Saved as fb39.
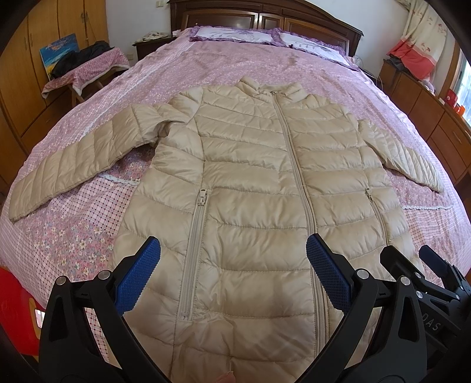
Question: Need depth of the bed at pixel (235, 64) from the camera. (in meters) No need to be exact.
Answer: approx. 0.56 m

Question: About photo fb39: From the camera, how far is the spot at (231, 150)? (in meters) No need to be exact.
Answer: approx. 0.25 m

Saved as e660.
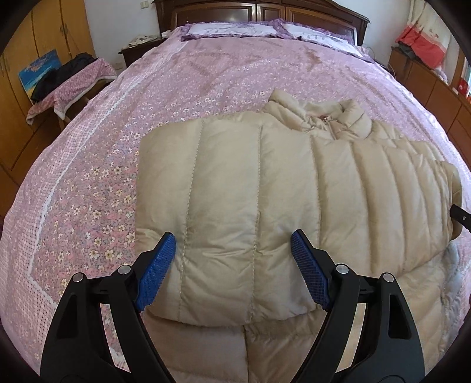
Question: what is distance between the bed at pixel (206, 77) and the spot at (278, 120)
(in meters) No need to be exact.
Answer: approx. 0.28 m

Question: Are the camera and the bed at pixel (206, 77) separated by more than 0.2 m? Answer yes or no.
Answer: yes

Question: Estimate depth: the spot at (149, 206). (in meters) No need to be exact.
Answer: approx. 0.11 m

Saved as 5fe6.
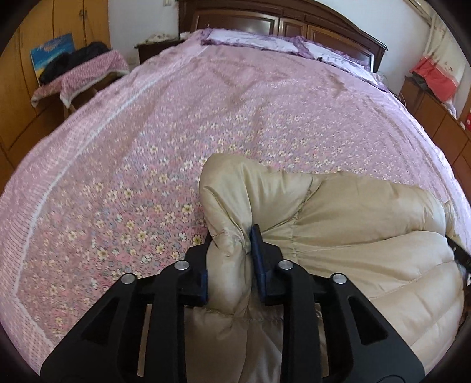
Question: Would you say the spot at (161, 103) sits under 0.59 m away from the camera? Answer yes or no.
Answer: yes

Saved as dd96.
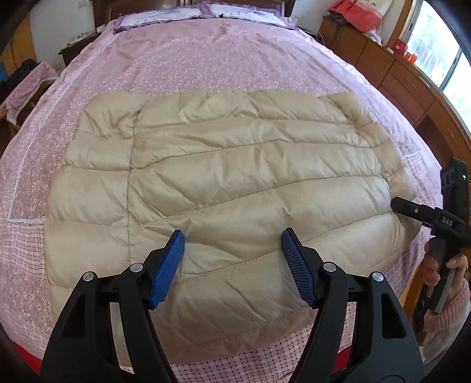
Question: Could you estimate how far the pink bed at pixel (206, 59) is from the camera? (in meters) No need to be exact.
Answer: approx. 0.38 m

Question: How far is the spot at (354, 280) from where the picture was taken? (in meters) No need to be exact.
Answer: approx. 0.06 m

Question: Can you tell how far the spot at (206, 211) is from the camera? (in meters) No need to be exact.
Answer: approx. 0.12 m

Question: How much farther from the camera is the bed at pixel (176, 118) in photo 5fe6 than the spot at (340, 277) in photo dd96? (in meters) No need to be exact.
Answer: 0.18 m

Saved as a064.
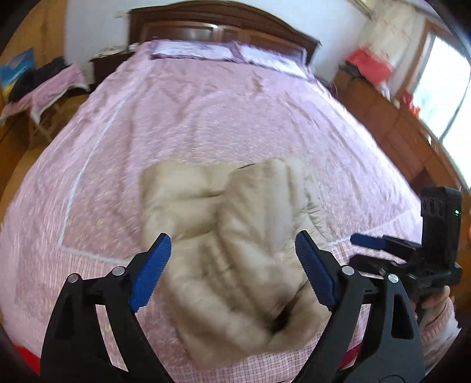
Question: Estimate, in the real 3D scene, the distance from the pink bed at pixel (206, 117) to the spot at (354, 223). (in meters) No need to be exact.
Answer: approx. 0.51 m

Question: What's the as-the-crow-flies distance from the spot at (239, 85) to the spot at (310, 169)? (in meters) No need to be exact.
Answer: approx. 0.56 m

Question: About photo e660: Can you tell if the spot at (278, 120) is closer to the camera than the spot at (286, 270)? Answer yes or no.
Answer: no

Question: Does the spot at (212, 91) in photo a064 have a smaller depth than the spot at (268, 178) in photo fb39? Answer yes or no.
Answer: no

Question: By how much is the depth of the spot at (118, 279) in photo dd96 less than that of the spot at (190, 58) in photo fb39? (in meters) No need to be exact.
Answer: 0.58 m

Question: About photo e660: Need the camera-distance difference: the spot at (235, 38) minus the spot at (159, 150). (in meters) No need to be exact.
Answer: approx. 0.61 m

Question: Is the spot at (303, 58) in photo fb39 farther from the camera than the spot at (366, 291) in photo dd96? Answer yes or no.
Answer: yes

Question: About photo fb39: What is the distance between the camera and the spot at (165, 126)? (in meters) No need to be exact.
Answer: approx. 0.24 m

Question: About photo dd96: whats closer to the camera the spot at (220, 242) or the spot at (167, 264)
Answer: the spot at (167, 264)

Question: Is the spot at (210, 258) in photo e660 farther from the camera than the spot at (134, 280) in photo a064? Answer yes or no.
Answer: yes

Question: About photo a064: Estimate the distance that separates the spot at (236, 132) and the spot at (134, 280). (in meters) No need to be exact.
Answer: approx. 0.47 m

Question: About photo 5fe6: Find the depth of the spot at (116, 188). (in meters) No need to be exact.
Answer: approx. 0.16 m

